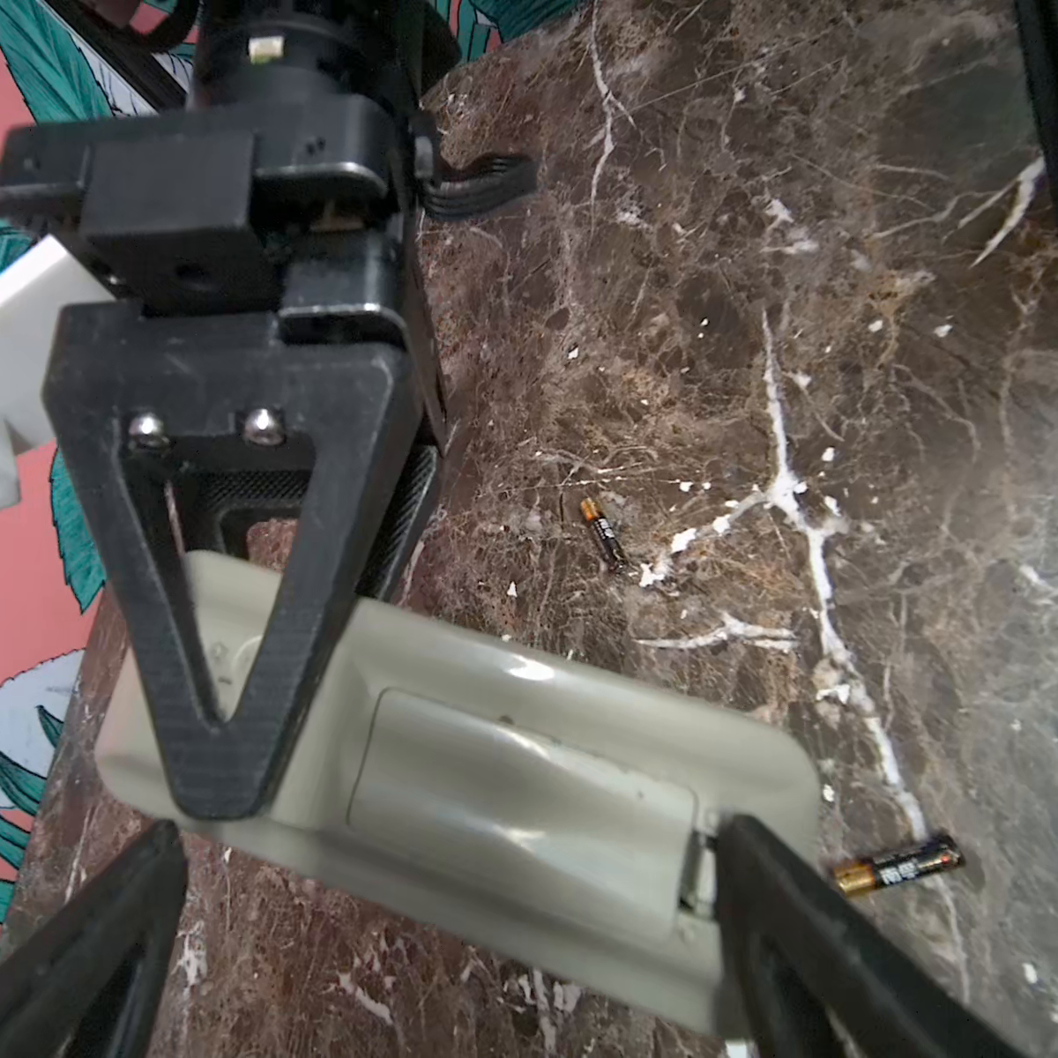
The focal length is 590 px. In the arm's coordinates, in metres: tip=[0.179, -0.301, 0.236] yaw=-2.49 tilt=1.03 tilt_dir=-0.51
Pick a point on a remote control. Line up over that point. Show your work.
Remote control: pixel (533, 771)
Going straight down, the gripper lands at: (462, 851)
Gap right in the picture: about 0.013 m
Gap up in the picture: about 0.012 m
Picture right, in the arm's axes = (cos(yaw), sin(yaw)) = (cos(-2.49), sin(-2.49)) = (-0.795, -0.606)
Picture up, in the arm's axes = (-sin(yaw), cos(yaw)) = (0.606, -0.795)
Move = gap right * picture right + gap up * picture up = 0.013 * (-0.795, -0.606) + 0.012 * (0.606, -0.795) = (-0.003, -0.017) m
Target = tip + move = (0.179, -0.301) + (-0.003, -0.017) = (0.176, -0.318) m
Length of the move = sqrt((-0.003)^2 + (-0.017)^2) = 0.017 m
Already lined up (within 0.02 m)? 0.017 < 0.02, so yes
